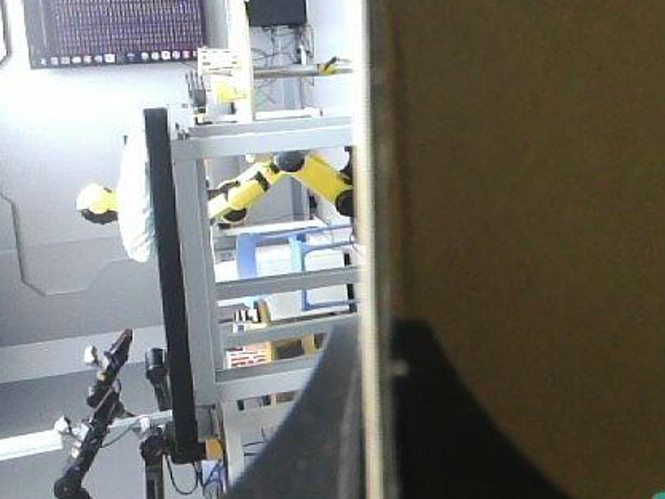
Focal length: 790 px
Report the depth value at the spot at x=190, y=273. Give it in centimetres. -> 182.6 cm.
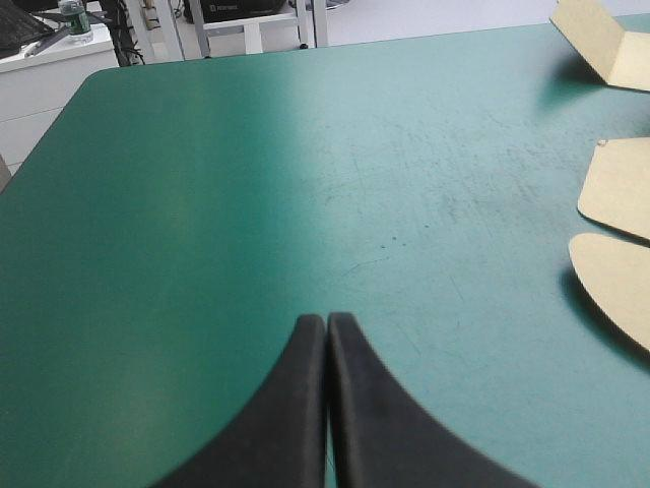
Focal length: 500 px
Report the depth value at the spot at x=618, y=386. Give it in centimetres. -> 28.5 cm.
